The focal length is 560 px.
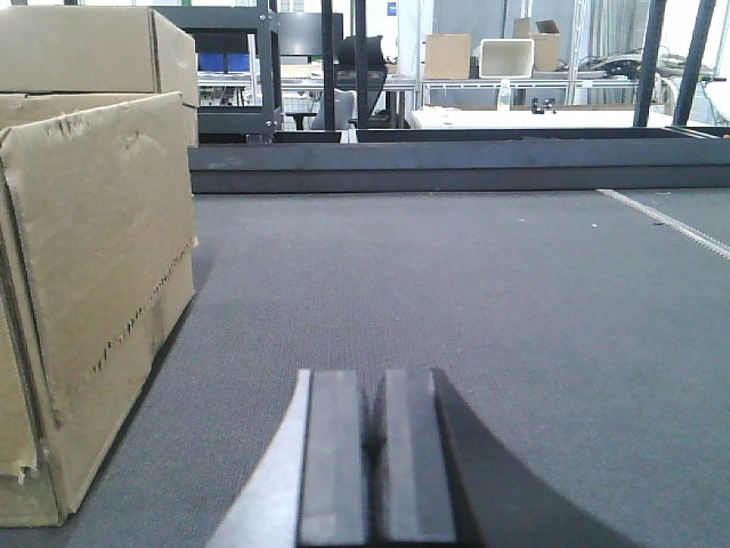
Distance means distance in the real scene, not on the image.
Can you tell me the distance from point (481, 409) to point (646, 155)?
29.40 inches

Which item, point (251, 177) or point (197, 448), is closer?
point (197, 448)

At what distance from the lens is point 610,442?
1.158 feet

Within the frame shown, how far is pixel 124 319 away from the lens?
0.36m

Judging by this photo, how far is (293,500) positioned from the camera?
0.250 feet

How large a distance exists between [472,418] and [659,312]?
49.7 centimetres

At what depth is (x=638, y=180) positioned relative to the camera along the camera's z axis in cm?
97.4

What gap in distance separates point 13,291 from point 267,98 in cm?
139.1

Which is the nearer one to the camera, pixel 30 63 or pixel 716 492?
pixel 716 492

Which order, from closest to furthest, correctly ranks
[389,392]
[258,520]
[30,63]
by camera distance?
[258,520], [389,392], [30,63]

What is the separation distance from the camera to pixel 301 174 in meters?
0.92

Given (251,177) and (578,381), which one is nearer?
(578,381)

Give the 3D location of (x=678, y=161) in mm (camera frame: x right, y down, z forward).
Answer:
(532, -159, 966)

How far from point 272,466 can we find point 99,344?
0.27m

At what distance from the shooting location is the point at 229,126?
149.1 centimetres

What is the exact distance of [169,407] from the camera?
15.17 inches

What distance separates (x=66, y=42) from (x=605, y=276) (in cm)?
81.7

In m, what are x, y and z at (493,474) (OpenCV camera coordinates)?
(0.018, 0.031, 0.079)

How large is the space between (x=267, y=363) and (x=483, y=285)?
9.74 inches

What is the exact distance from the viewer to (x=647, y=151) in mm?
955

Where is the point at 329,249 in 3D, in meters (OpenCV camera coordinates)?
(-0.044, -0.007, 0.684)

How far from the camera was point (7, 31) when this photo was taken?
32.87 inches

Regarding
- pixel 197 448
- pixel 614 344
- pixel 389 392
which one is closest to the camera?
pixel 389 392
